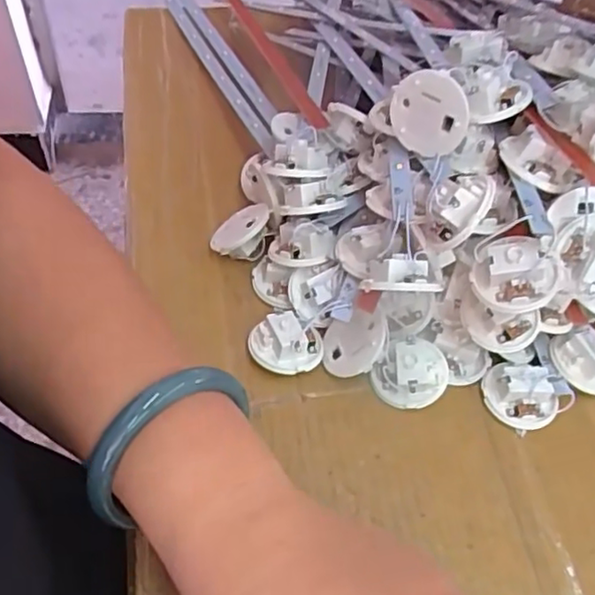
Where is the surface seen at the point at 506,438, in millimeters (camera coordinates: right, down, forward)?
(103, 70, 318)

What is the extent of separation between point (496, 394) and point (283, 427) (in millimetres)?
109

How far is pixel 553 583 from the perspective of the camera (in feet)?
0.903

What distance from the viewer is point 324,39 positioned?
0.445 metres

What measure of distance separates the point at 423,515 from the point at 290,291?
13.3cm

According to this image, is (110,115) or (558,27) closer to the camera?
(558,27)

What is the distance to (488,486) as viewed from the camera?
30.1cm

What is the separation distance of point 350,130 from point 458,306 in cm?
11.6

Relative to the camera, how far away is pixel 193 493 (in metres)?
0.210

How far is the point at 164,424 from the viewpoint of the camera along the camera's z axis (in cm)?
22.3

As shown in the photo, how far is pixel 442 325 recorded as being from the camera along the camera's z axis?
1.102 feet

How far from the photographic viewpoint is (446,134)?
307 mm

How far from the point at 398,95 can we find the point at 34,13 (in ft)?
4.634

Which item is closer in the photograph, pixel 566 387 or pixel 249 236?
pixel 566 387

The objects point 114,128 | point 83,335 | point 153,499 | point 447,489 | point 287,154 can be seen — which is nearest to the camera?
point 153,499

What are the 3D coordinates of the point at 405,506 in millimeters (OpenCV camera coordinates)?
(50, 96, 293)

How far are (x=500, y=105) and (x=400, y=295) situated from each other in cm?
10.2

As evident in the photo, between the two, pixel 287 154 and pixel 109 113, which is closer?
pixel 287 154

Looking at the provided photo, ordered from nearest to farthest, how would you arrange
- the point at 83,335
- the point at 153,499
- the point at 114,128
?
the point at 153,499, the point at 83,335, the point at 114,128

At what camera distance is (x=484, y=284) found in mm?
295

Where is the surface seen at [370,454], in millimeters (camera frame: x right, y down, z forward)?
(35, 76, 306)

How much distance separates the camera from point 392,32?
422mm

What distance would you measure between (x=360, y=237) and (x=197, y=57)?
0.230 meters
